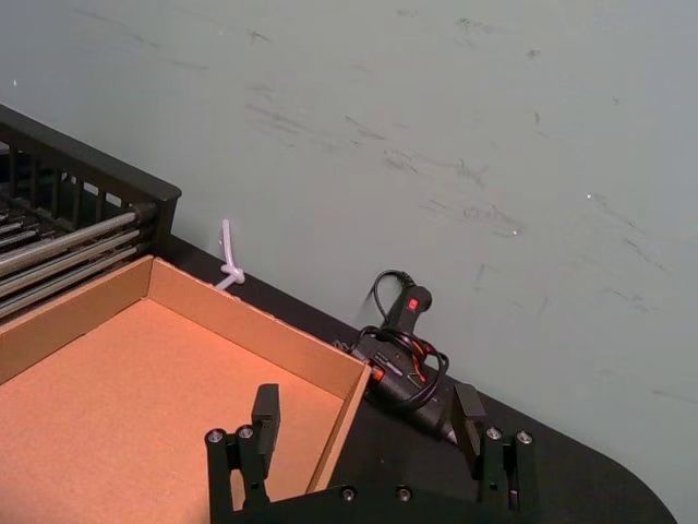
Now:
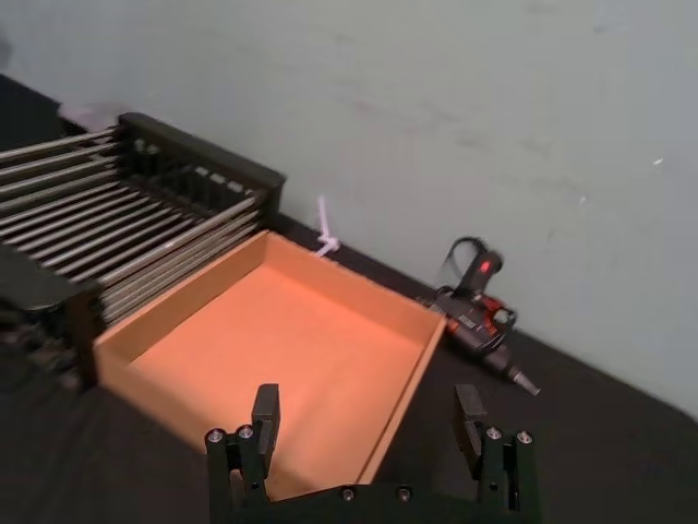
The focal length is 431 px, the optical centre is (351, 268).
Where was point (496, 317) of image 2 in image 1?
[427, 362]
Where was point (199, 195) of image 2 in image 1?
[64, 210]
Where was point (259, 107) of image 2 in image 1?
[153, 111]
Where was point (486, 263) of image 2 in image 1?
[415, 300]
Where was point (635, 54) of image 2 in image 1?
[567, 85]
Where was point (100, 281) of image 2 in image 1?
out of view
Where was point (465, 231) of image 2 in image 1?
[388, 267]
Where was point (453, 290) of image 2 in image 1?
[377, 332]
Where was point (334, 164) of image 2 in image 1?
[242, 183]
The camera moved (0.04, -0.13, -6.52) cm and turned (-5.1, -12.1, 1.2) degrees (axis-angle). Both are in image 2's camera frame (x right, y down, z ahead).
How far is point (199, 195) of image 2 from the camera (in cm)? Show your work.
Match in image 1: (64, 210)
Lens distortion: small
Corrected for the turn = (64, 210) rotated by (5.1, 12.1, -1.2) degrees = (176, 183)
Disparity in x = 176 - 199 = -23 px
Pixels from centre = 176 - 351 = -175 px
Depth = (focal length · move right - pixels from centre · move ahead) / disparity = (431 · 0.04 - (-175) · (-6.52)) / (-23) = (17.24 - 1141) / (-23) = -1123.76 / (-23) = 48.9 cm
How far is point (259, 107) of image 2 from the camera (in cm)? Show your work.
Match in image 1: (153, 111)
Lens distortion: small
Corrected for the turn = (153, 111) rotated by (5.1, 12.1, -1.2) degrees = (247, 82)
Disparity in y = 82 - 107 = -25 px
Pixels from centre = 82 - 268 = -186 px
Depth = (focal length · move down - pixels from centre · move ahead) / disparity = (431 · (-0.13) - (-186) · (-6.52)) / (-25) = (-56.03 - 1212.72) / (-25) = -1268.75 / (-25) = 50.8 cm
